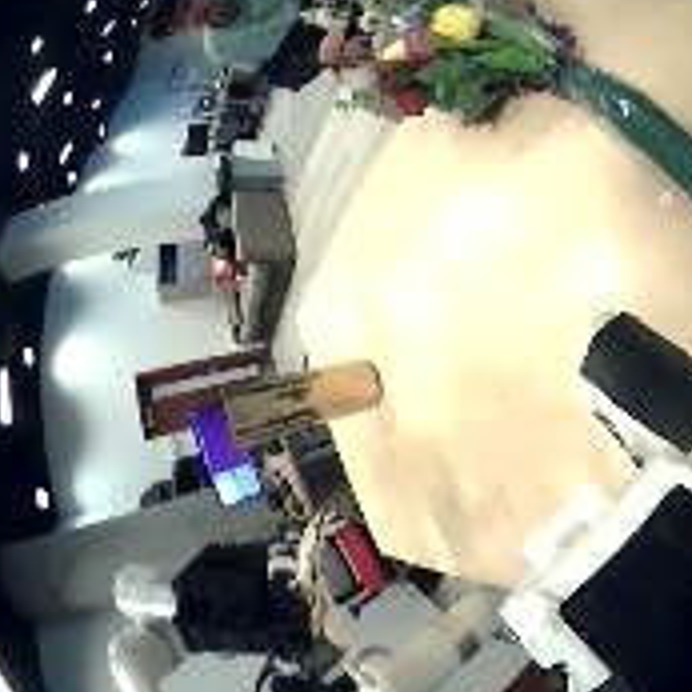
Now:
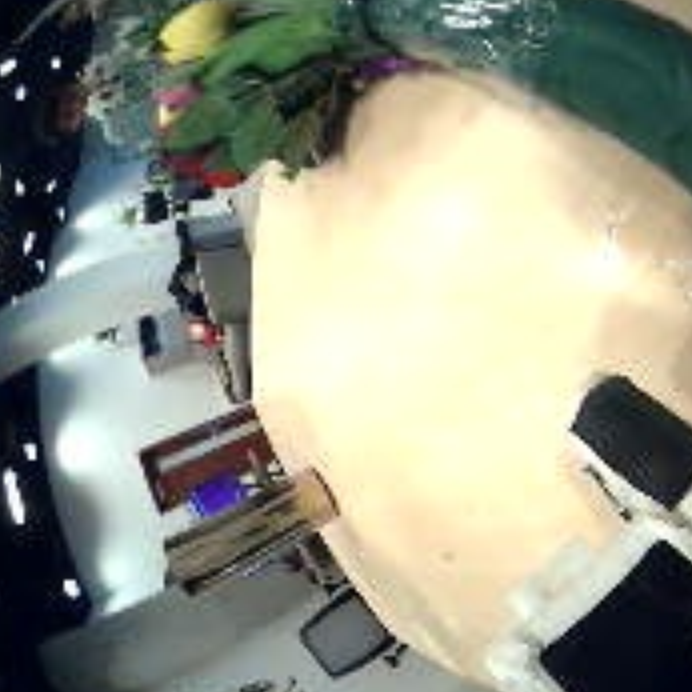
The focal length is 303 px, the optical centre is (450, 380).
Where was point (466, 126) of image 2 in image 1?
[578, 130]
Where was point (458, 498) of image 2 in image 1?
[527, 335]
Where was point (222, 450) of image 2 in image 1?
[215, 388]
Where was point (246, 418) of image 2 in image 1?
[247, 361]
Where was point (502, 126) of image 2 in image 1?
[598, 136]
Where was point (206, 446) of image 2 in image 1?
[201, 381]
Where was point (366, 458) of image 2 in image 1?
[447, 326]
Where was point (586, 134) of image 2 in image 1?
[634, 148]
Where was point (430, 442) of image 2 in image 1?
[517, 296]
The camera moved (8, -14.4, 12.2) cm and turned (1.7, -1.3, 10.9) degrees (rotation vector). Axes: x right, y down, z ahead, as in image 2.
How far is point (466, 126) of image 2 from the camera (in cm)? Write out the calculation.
Match in image 1: (578, 130)
Lens distortion: too large to triangulate
Depth by eye ≈ 11.7 cm
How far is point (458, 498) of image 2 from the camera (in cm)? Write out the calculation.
Match in image 1: (527, 335)
Lens distortion: small
With the camera's turn undone = (527, 335) rotated by (-1.7, 1.3, -10.9) degrees = (525, 329)
Parallax in y = 329 − 498 = -169 px
Pixels from centre = 329 − 380 = -51 px
Depth = (focal length × move down − pixels from centre × move ahead) / parallax = (303 × (-14.4) − (-51) × 12.2) / (-169) = (-4363.2 − (-622.2)) / (-169) = -3741 / (-169) = 22.1 cm
